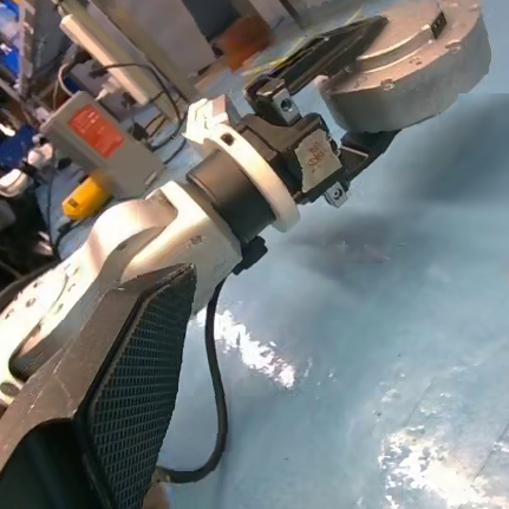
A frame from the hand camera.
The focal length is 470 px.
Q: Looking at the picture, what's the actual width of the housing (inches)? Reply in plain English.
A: Best guess: 2.1 inches.
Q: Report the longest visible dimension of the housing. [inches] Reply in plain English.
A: That's around 3.3 inches.
